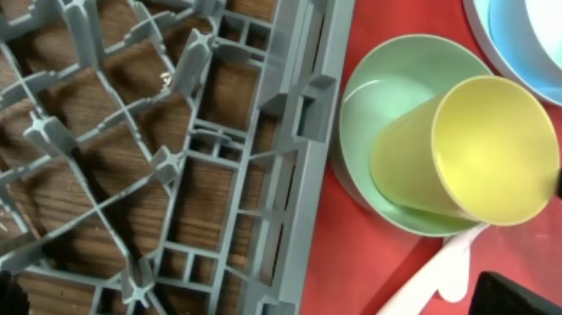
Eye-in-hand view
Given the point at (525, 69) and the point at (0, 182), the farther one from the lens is the point at (525, 69).
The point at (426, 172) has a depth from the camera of 23.6cm.
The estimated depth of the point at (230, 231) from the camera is 26.7cm.
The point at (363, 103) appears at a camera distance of 31.3cm.
